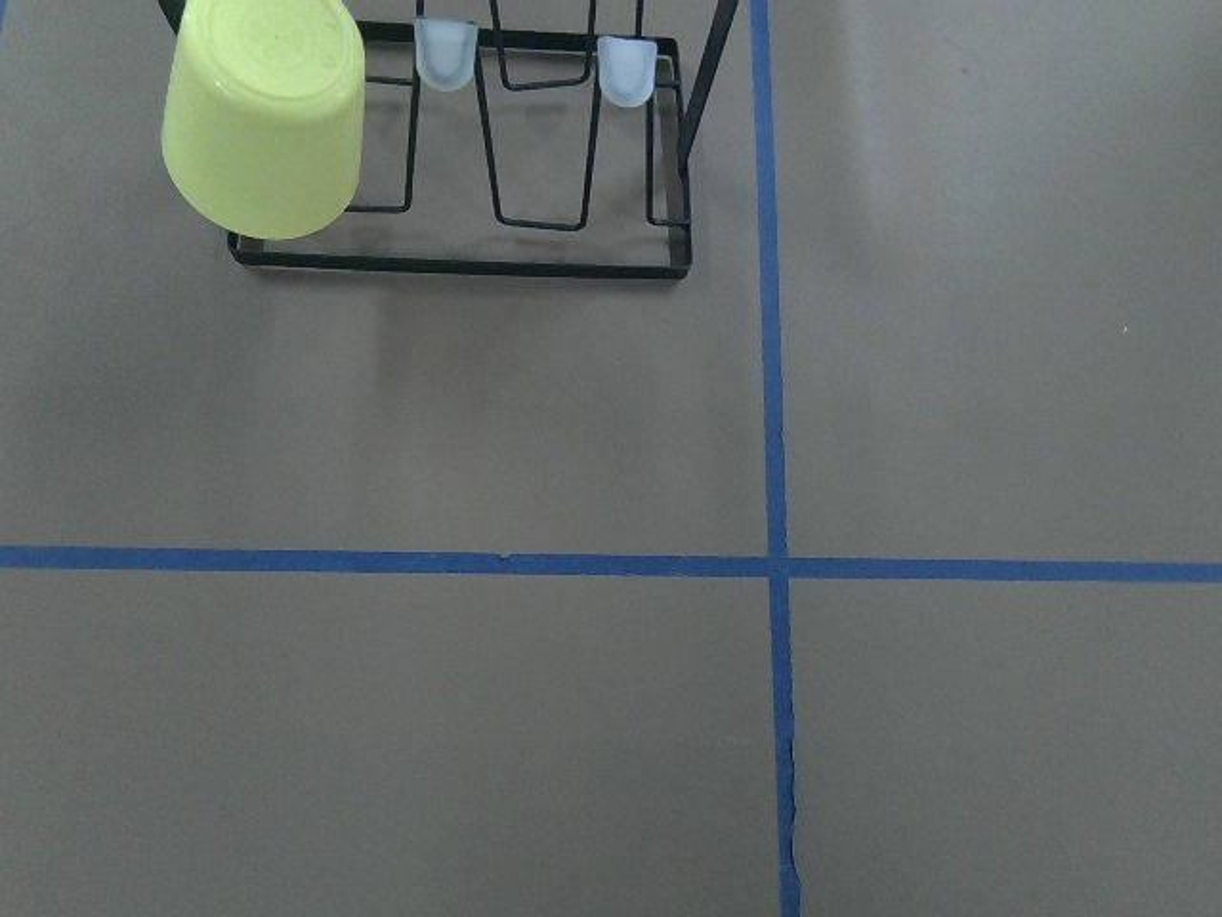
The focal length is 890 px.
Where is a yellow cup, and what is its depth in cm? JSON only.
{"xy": [264, 100], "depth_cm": 28.5}
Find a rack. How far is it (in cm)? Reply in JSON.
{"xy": [673, 125], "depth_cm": 47.9}
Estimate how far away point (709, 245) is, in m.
0.47
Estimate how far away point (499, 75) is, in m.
0.47
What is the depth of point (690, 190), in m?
0.47
